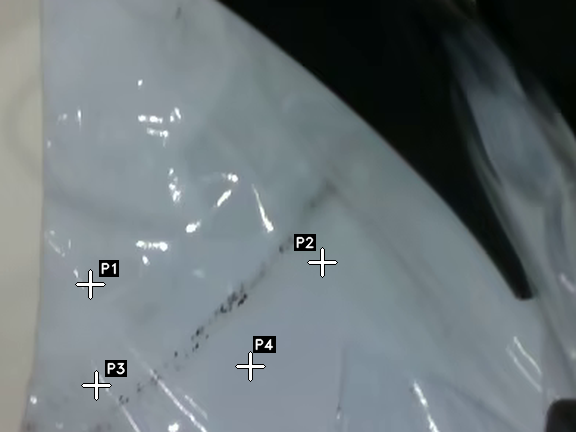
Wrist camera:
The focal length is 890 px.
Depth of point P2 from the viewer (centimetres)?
27.0 cm.
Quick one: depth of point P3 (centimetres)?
I'd estimate 28.5 cm.
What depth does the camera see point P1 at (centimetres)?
Close to 29.4 cm.
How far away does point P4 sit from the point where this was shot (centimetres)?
Point P4 sits about 27.0 cm away.
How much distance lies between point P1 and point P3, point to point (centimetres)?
3.3 cm
